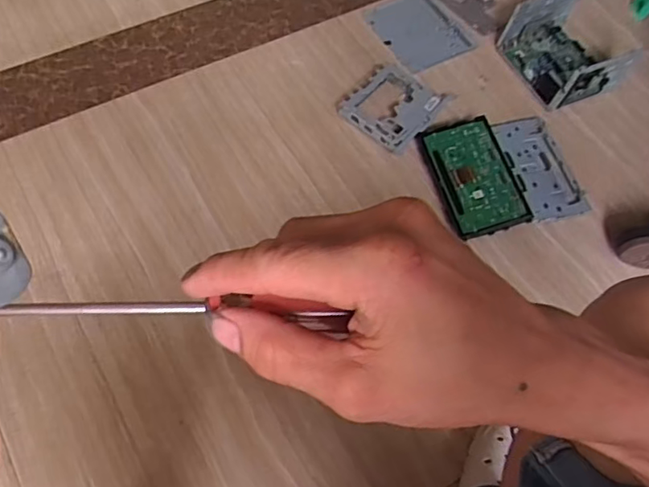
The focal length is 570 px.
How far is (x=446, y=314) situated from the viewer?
0.651 ft

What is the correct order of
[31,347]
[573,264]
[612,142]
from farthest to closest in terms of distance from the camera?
[612,142] → [573,264] → [31,347]

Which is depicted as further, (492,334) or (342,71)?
(342,71)

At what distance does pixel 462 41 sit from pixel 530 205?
347mm

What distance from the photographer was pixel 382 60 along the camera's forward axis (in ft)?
3.35

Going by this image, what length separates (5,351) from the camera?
2.417 feet

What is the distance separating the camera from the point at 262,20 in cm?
105.3

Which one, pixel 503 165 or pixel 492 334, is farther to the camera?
pixel 503 165

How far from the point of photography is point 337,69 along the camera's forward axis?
3.347 ft

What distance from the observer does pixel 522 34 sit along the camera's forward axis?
1015 mm

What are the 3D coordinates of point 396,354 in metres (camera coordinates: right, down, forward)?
(0.025, 0.039, 0.197)

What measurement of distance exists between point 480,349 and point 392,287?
4.4cm

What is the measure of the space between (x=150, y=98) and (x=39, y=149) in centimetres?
19.9

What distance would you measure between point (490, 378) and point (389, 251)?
0.06m

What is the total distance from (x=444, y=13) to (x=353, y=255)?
99.2 centimetres

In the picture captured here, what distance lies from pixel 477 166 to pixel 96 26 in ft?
2.35

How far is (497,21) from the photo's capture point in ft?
3.46

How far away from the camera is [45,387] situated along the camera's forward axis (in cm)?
72.6

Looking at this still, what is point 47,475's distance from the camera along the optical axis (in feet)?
2.22

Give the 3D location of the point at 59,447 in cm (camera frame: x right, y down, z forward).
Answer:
(-33.5, 25.8, 69.6)

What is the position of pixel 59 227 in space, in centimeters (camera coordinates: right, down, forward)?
(-39.7, -2.4, 83.5)

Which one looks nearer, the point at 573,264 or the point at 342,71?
the point at 573,264

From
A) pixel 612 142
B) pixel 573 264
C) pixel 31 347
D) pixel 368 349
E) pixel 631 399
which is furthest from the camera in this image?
pixel 612 142
